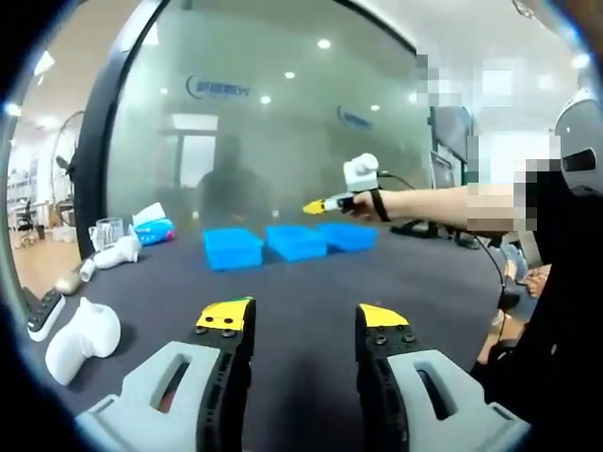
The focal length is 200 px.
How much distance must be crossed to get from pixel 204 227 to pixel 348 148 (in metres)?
0.688

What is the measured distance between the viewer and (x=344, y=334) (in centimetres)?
21.1

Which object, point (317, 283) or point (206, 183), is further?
point (206, 183)

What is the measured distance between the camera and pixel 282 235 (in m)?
0.594

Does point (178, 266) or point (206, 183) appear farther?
point (206, 183)

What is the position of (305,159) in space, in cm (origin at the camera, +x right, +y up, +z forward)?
(-1.0, 24.4, 77.4)

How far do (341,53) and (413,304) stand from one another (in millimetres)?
1119

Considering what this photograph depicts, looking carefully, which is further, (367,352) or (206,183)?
(206,183)

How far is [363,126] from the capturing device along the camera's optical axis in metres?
0.891

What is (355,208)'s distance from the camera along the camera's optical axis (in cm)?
42.7

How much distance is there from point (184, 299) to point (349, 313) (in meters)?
0.252

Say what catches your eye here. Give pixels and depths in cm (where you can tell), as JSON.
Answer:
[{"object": "clear jug", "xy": [102, 234]}, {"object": "tissue pack", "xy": [153, 229], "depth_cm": 45.0}, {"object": "frosted glass wall", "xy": [264, 122]}, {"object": "dark table", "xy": [311, 282], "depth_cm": 35.6}]

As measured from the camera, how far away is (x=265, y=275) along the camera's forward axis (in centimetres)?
38.1

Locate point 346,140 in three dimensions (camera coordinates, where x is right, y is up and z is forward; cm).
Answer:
(17.4, 36.6, 85.4)

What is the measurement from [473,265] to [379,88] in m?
1.017

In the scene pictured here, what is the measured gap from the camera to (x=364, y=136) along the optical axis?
904 mm

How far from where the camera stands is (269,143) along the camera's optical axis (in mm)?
692

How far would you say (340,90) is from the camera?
79.7 centimetres
